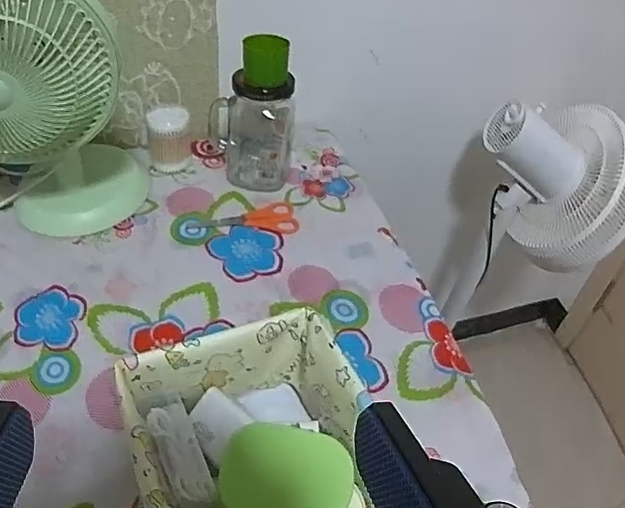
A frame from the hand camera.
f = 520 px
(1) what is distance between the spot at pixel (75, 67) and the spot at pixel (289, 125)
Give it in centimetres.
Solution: 27.2 centimetres
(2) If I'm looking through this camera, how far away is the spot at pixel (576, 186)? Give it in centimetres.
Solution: 74.6 centimetres
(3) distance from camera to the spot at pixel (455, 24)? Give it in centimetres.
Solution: 73.5 centimetres
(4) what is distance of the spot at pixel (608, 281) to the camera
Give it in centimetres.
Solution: 127.2 centimetres
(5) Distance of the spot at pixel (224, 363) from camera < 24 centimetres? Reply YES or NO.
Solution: NO
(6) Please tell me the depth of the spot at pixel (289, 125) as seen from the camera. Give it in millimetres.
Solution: 598 millimetres
